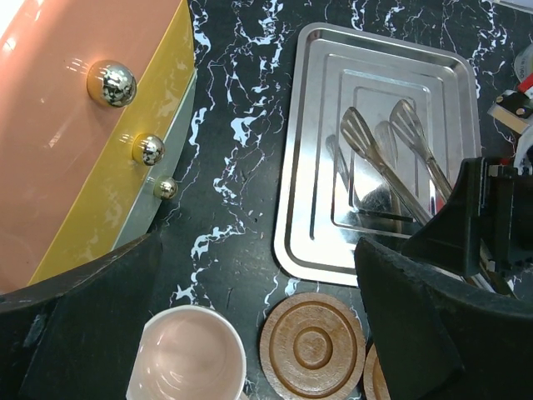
What's the along-axis gap between the gripper tips and the steel tray at x=334, y=197?
Answer: 17.1 cm.
If I wanted my jaws lined up with the steel tray at x=334, y=197, how far would I slide sideways?
Answer: Right: 8.8 cm.
